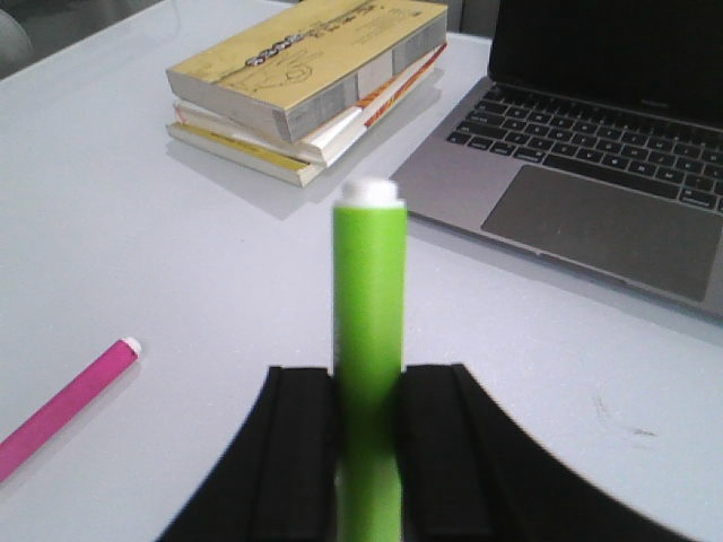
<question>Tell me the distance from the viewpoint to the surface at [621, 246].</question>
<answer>36.0 centimeters</answer>
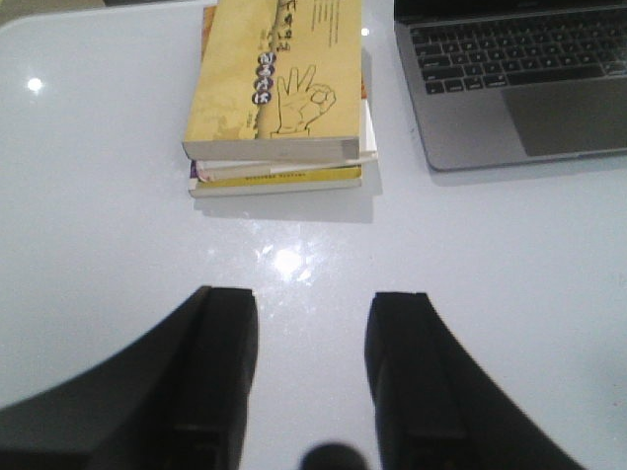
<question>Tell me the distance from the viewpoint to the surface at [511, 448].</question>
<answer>6.9 centimeters</answer>
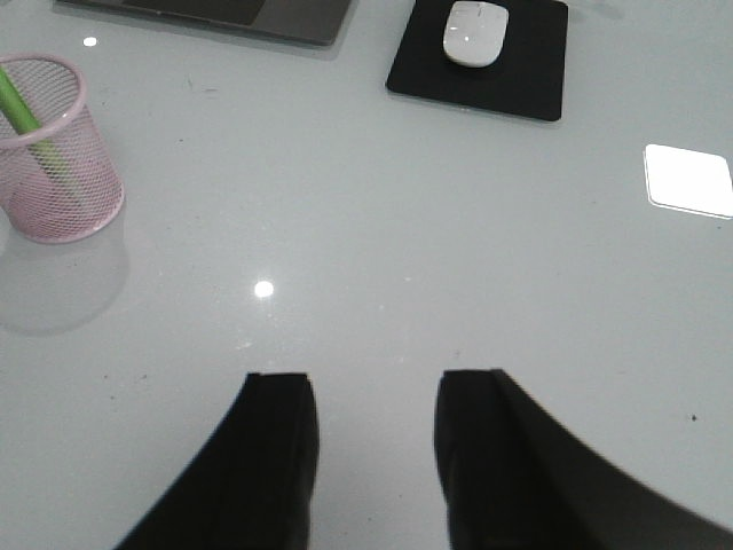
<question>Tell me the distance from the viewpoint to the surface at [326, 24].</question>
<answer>57.7 centimeters</answer>
